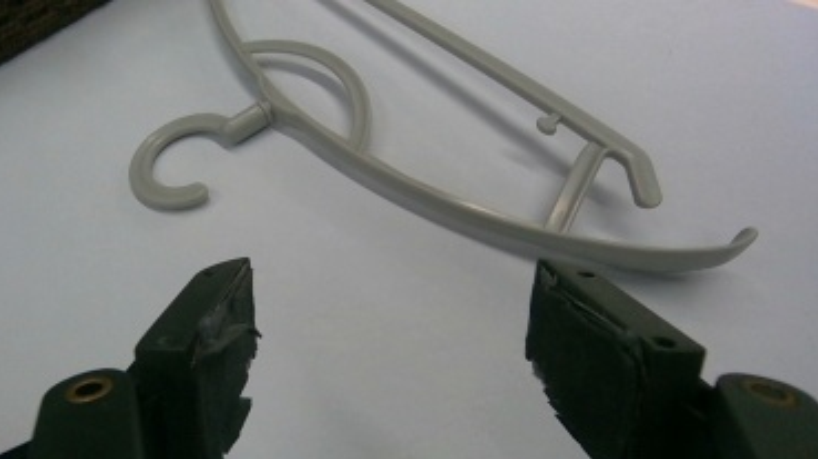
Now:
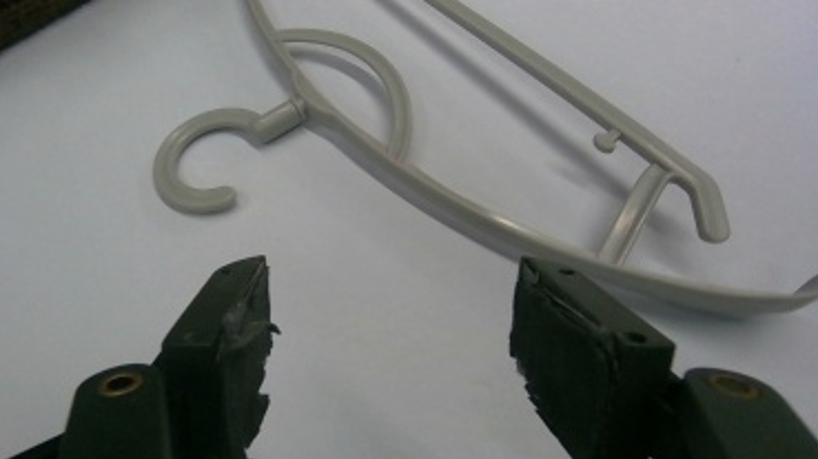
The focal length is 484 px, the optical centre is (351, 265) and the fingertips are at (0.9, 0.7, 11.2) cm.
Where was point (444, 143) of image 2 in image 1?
[402, 136]
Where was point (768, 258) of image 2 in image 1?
[698, 219]
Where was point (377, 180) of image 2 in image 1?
[342, 173]
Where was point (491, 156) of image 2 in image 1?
[445, 145]
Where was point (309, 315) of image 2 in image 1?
[289, 312]
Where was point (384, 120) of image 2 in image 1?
[346, 118]
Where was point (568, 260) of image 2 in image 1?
[520, 232]
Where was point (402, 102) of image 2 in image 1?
[361, 101]
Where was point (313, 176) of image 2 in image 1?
[281, 171]
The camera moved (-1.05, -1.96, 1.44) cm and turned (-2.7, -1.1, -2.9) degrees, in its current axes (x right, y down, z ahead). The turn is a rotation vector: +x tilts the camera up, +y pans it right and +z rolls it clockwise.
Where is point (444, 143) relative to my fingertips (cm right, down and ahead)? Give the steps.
In image 1: (402, 136)
Lens distortion: small
With the camera's turn undone = (402, 136) rotated by (2.7, 1.1, 2.9) degrees = (419, 114)
Shift in y = 114 - 143 = -29 px
Pixels from centre = 114 - 265 = -151 px
Depth = (focal length × move down - pixels from centre × move ahead) / shift = (484 × (-1.96) - (-151) × 1.44) / (-29) = (-948.64 - (-217.44)) / (-29) = -731.2 / (-29) = 25.2 cm
Right of the camera = (x - centre x) × depth / focal length = (444 - 351) × 25.2 / 484 = 4.8 cm
Down from the camera = (y - centre y) × depth / focal length = (143 - 265) × 25.2 / 484 = -6.4 cm
Offset = (right, down, depth) - fingertips = (4.8, -6.4, 25.2) - (0.9, 0.7, 11.2) = (3.9, -7.1, 14.0) cm
Between the fingers? no
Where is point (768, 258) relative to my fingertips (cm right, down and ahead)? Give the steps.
In image 1: (698, 219)
Lens distortion: small
With the camera's turn undone = (698, 219) rotated by (2.7, 1.1, 2.9) degrees = (716, 213)
Shift in x = 716 - 768 = -52 px
Pixels from centre = 716 - 351 = 365 px
Depth = (focal length × move right - pixels from centre × move ahead) / shift = (484 × (-1.05) - 365 × 1.44) / (-52) = (-508.2 - 525.6) / (-52) = -1033.8 / (-52) = 19.9 cm
Right of the camera = (x - centre x) × depth / focal length = (768 - 351) × 19.9 / 484 = 17.1 cm
Down from the camera = (y - centre y) × depth / focal length = (258 - 265) × 19.9 / 484 = -0.3 cm
Offset = (right, down, depth) - fingertips = (17.1, -0.3, 19.9) - (0.9, 0.7, 11.2) = (16.2, -1.0, 8.7) cm
Between the fingers? no
